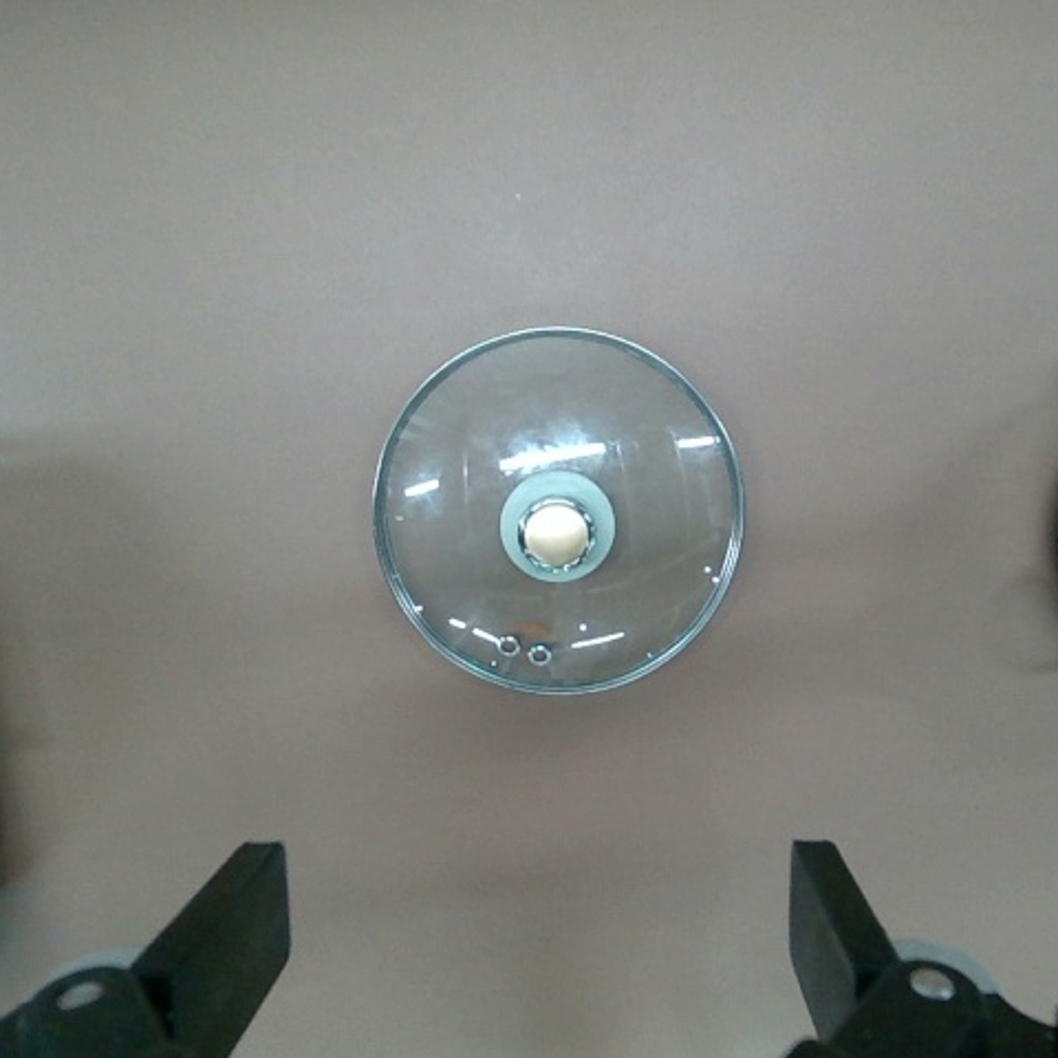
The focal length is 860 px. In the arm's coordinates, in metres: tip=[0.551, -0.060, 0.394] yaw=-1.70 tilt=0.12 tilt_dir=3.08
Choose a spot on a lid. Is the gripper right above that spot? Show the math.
Lid: at (560, 501)
Spot straight below the gripper: (573, 519)
Offset right in the picture: about -0.007 m
Offset up in the picture: about 0.010 m
Picture right, in the arm's axes = (cos(yaw), sin(yaw)) = (cos(-1.70), sin(-1.70)) = (-0.129, -0.992)
Picture up, in the arm's axes = (-sin(yaw), cos(yaw)) = (0.992, -0.129)
Move = offset right * picture right + offset up * picture up = -0.007 * (-0.129, -0.992) + 0.010 * (0.992, -0.129) = (0.011, 0.006) m
Goal = tip + move = (0.551, -0.060) + (0.011, 0.006) = (0.562, -0.054) m
Length of the move = sqrt(0.011^2 + 0.006^2) = 0.013 m
Lined up (within 0.02 m)? 0.013 < 0.02, so yes
